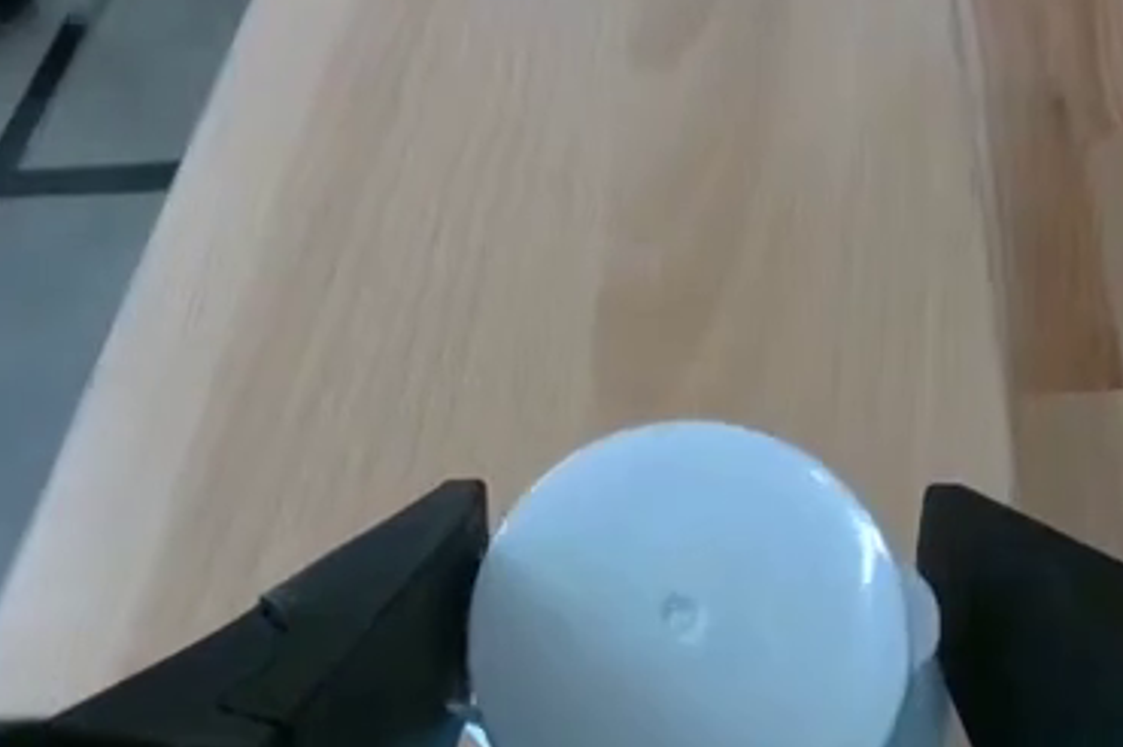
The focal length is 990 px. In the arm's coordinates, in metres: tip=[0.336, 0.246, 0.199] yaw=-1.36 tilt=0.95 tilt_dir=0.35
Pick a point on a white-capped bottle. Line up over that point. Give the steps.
White-capped bottle: pixel (690, 642)
Going straight down, the gripper lands at: (726, 532)
Offset right in the picture ≈ -0.002 m
Offset up in the picture ≈ -0.018 m
Picture right, in the arm's axes = (cos(yaw), sin(yaw)) = (cos(-1.36), sin(-1.36)) = (0.209, -0.978)
Picture up, in the arm's axes = (-sin(yaw), cos(yaw)) = (0.978, 0.209)
Move = offset right * picture right + offset up * picture up = -0.002 * (0.209, -0.978) + (-0.018) * (0.978, 0.209) = (-0.018, -0.002) m
New position = tip + move = (0.336, 0.246) + (-0.018, -0.002) = (0.318, 0.244) m
Length of the move = sqrt((-0.018)^2 + (-0.002)^2) = 0.018 m
Lined up before moving (within 0.02 m)? 0.018 < 0.02, so yes
